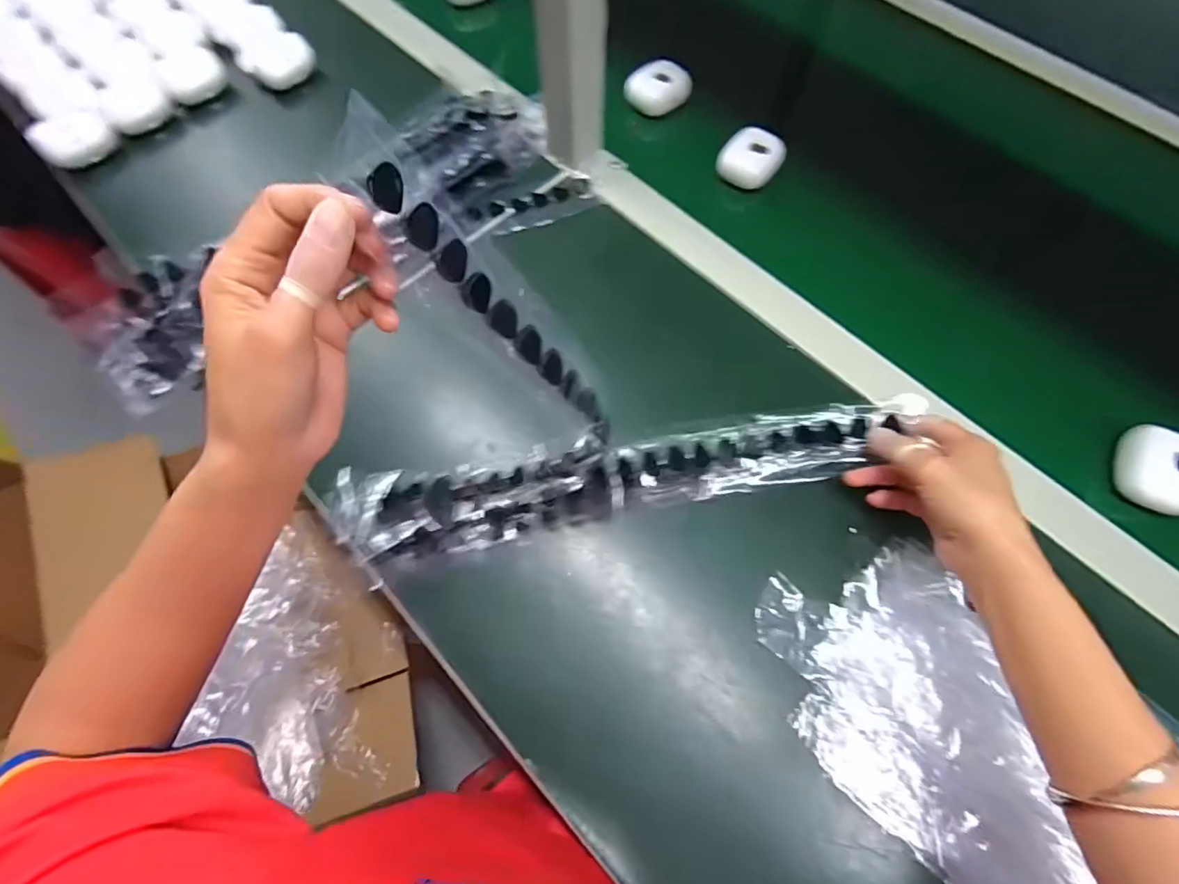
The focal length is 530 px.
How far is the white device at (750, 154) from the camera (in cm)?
49.5
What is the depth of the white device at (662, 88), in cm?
53.6
